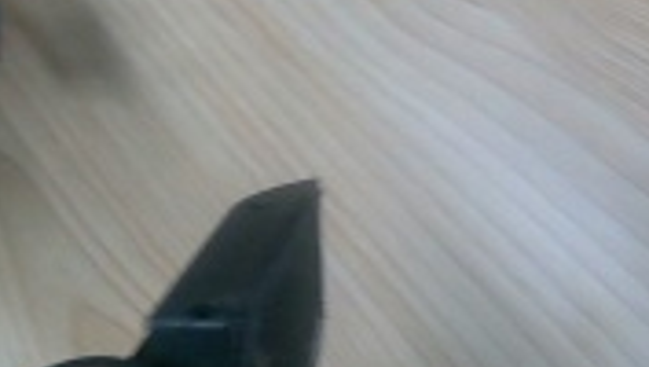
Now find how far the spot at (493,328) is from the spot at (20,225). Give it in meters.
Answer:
My estimate is 0.123 meters.
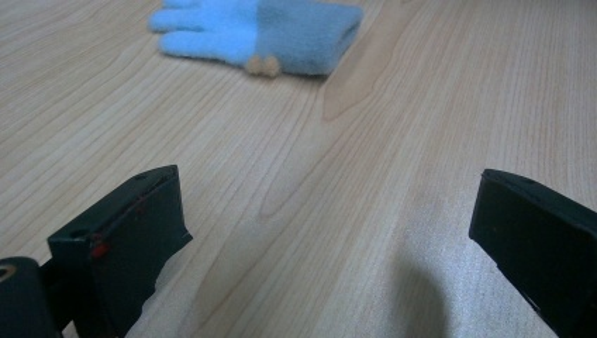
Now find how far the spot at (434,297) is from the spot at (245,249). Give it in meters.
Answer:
My estimate is 0.068 meters.
